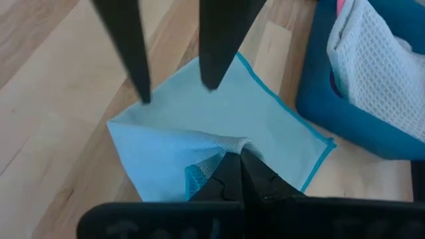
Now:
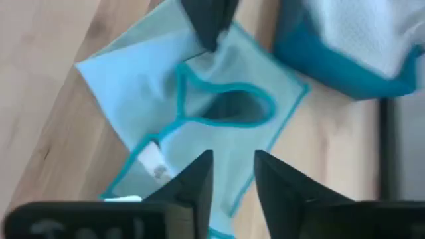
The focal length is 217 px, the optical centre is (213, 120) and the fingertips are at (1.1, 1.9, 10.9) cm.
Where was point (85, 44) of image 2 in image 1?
[118, 96]
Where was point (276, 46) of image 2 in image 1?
[299, 104]
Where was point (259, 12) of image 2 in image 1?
[284, 71]
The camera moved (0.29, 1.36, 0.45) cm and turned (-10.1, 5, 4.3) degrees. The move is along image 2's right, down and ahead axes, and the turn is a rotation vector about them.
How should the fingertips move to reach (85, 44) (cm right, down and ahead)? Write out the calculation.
Same point in image 1: (118, 96)
Lens distortion: small, but the point shifts too little to triangulate reliably
Depth by eye: about 20.3 cm
Right of the camera: about -12.2 cm
Down from the camera: about -7.3 cm
Offset = (right, down, depth) - fingertips = (-12.2, -7.3, 20.3) - (1.1, 1.9, 10.9) = (-13.3, -9.2, 9.4) cm
Would the fingertips close on that exact spot? no
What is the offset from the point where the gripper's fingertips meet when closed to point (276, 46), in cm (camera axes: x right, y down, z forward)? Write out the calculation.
Same point in image 1: (299, 104)
Lens distortion: small, but the point shifts too little to triangulate reliably
Depth by eye: about 26.7 cm
Right of the camera: about 7.8 cm
Down from the camera: about -9.3 cm
Offset = (right, down, depth) - fingertips = (7.8, -9.3, 26.7) - (1.1, 1.9, 10.9) = (6.7, -11.2, 15.8) cm
Would the fingertips close on that exact spot? no
